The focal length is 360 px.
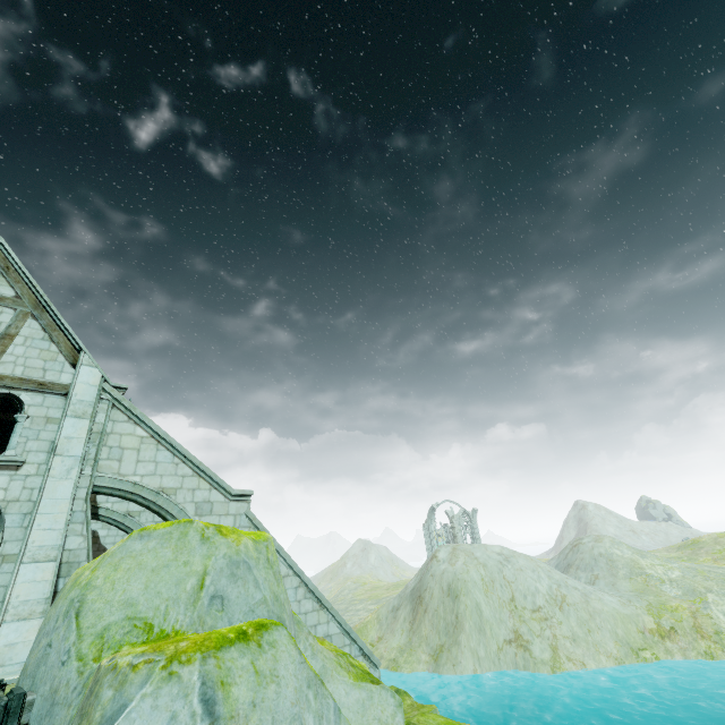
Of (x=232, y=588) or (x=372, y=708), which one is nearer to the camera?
(x=232, y=588)

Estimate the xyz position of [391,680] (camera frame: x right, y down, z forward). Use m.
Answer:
(2.33, 25.65, 29.27)

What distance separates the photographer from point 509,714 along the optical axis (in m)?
25.6

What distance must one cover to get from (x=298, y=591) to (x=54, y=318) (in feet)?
37.2

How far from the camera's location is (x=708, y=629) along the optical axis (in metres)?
27.1

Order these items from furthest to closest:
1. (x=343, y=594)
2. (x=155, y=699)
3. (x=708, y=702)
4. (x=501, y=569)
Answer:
(x=343, y=594), (x=501, y=569), (x=708, y=702), (x=155, y=699)

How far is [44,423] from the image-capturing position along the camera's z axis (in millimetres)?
9711

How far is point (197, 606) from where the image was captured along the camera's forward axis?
16.2 feet

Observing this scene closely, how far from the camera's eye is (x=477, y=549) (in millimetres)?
35594

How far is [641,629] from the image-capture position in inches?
1114

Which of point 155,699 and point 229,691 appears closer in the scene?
point 155,699

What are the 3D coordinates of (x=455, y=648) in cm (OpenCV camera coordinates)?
(753, 2306, 2922)

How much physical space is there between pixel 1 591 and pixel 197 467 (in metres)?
4.77

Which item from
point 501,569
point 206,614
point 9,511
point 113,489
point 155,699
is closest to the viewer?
point 155,699

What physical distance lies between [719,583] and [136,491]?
148 feet

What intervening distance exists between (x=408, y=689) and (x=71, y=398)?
106ft

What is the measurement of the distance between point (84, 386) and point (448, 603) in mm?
33459

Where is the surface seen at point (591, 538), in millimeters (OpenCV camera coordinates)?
(25214, 19362, 39844)

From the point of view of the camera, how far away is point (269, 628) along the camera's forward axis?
4.48 m

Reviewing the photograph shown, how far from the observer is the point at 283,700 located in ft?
13.1

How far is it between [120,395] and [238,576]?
26.0 feet

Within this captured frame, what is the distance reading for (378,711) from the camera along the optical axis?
8.97 m

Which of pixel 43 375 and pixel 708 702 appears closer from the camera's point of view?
pixel 43 375
